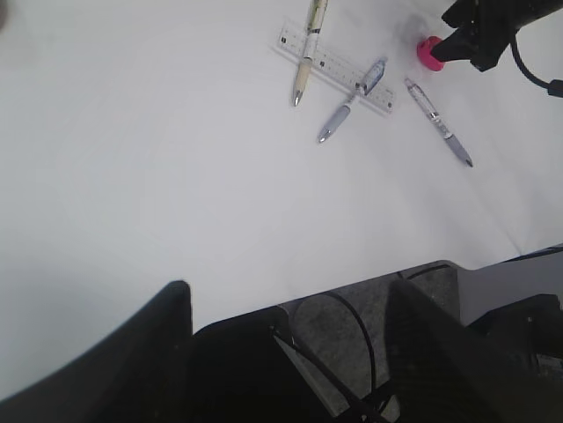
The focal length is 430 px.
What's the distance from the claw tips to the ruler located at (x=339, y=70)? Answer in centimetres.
42.9 cm
